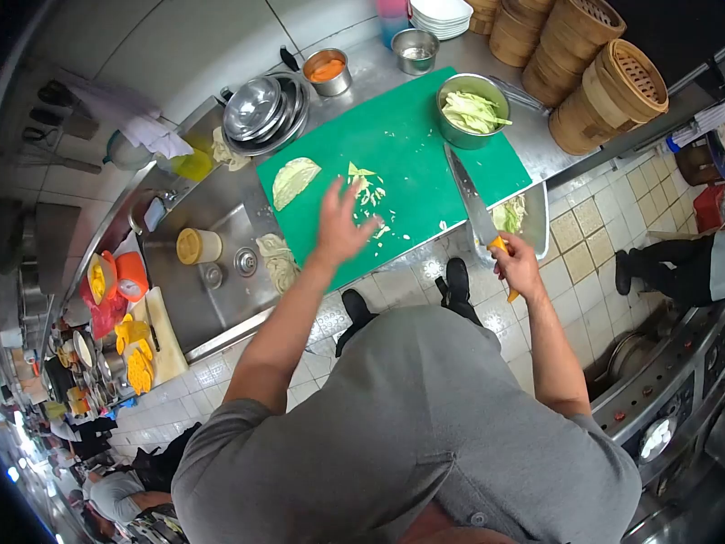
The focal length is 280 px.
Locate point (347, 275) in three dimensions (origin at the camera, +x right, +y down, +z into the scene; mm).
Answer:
(-34, 7, 620)

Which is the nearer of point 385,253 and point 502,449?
point 502,449

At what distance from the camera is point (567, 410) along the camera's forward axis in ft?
1.090

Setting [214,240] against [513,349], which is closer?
[214,240]

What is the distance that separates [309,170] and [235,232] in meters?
0.659

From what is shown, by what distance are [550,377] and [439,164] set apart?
50.0 centimetres

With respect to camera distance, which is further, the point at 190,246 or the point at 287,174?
the point at 190,246

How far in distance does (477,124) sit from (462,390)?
50.9 cm

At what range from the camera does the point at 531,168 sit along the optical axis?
1.802 feet

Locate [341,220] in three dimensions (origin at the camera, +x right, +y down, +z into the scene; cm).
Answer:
(-4.1, -9.7, 51.9)

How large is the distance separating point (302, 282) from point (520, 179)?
1.752 ft

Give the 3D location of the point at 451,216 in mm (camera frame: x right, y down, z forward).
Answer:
(201, -126, 597)

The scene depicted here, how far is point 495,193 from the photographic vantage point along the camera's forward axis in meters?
0.564

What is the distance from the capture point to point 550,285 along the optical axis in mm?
1289

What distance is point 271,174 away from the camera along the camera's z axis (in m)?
0.656

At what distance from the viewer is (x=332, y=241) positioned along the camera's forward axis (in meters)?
0.509

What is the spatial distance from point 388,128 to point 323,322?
1.206 m

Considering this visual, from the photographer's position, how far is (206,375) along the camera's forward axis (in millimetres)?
1771

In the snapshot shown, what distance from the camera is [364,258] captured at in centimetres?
61.1

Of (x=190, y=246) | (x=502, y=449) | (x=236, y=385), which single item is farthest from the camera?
(x=190, y=246)

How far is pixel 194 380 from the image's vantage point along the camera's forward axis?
182.5 cm

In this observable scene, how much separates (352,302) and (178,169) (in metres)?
1.104

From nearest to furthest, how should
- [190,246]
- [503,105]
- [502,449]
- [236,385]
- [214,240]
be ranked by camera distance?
[502,449], [236,385], [503,105], [190,246], [214,240]
